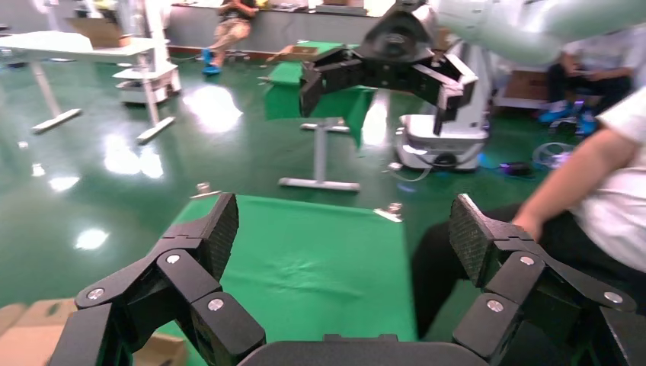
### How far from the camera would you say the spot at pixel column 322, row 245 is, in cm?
87.6cm.

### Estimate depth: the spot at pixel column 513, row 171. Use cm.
227.8cm.

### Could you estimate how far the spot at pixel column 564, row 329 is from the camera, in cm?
9.8cm.

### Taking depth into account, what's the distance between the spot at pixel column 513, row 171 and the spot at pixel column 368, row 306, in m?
2.012m.

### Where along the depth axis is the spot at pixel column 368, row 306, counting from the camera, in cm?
71.7cm.

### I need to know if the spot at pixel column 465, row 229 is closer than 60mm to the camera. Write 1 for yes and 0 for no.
0

